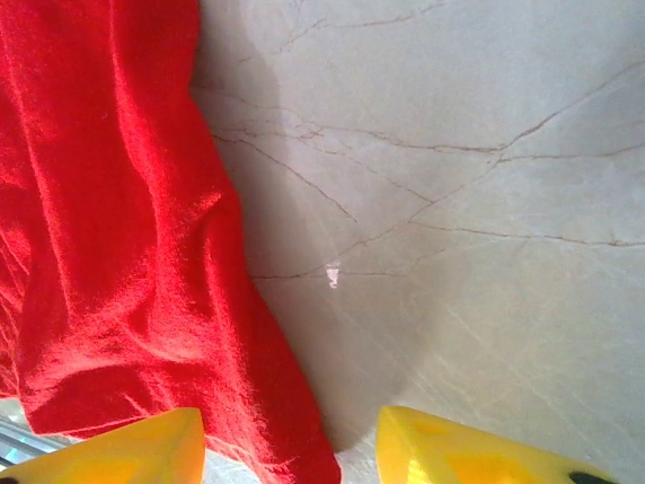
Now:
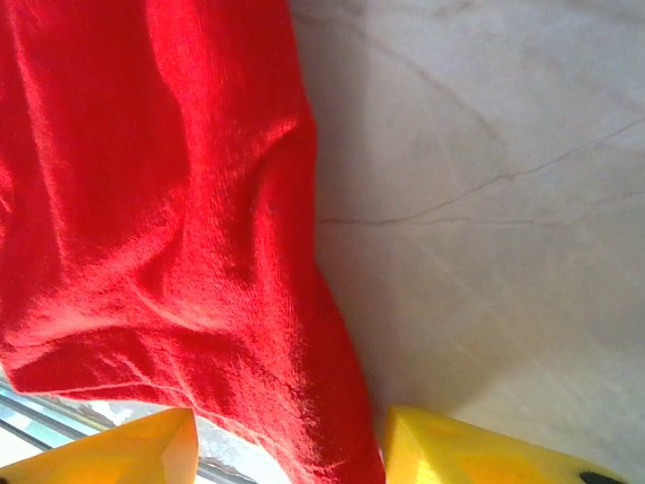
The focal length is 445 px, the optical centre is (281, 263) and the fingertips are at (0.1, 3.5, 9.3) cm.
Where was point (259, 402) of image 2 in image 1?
[228, 415]
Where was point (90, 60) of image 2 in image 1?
[82, 157]
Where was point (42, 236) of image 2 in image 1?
[53, 292]
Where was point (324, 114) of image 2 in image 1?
[245, 201]
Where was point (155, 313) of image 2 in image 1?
[146, 351]
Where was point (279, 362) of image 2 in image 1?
[233, 376]
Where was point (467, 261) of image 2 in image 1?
[350, 302]
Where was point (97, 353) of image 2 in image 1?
[101, 392]
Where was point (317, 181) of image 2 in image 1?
[247, 247]
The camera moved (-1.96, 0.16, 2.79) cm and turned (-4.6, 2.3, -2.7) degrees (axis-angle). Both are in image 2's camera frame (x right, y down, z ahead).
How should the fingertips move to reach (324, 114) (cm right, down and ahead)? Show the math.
Match in image 1: (245, 201)
Lens distortion: small
Corrected for the turn = (245, 201) rotated by (4.6, -2.3, 2.7) degrees = (230, 162)
Shift in x = 230 - 324 = -94 px
Pixels from centre = 230 - 281 = -51 px
Depth = (focal length * move right - pixels from centre * move ahead) / shift = (445 * (-1.96) - (-51) * 2.79) / (-94) = (-872.2 - (-142.29)) / (-94) = -729.91 / (-94) = 7.8 cm
Right of the camera = (x - centre x) * depth / focal length = (324 - 281) * 7.8 / 445 = 0.8 cm
Down from the camera = (y - centre y) * depth / focal length = (114 - 263) * 7.8 / 445 = -2.6 cm
Offset = (right, down, depth) - fingertips = (0.8, -2.6, 7.8) - (0.1, 3.5, 9.3) = (0.7, -6.1, -1.5) cm
Between the fingers? no
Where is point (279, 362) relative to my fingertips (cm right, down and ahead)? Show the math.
Match in image 1: (233, 376)
Lens distortion: small
Corrected for the turn = (233, 376) rotated by (4.6, -2.3, 2.7) degrees = (211, 336)
Shift in x = 211 - 279 = -68 px
Pixels from centre = 211 - 281 = -70 px
Depth = (focal length * move right - pixels from centre * move ahead) / shift = (445 * (-1.96) - (-70) * 2.79) / (-68) = (-872.2 - (-195.3)) / (-68) = -676.9 / (-68) = 10.0 cm
Right of the camera = (x - centre x) * depth / focal length = (279 - 281) * 10.0 / 445 = 0.0 cm
Down from the camera = (y - centre y) * depth / focal length = (362 - 263) * 10.0 / 445 = 2.2 cm
Offset = (right, down, depth) - fingertips = (0.0, 2.2, 10.0) - (0.1, 3.5, 9.3) = (-0.1, -1.3, 0.7) cm
Between the fingers? maybe
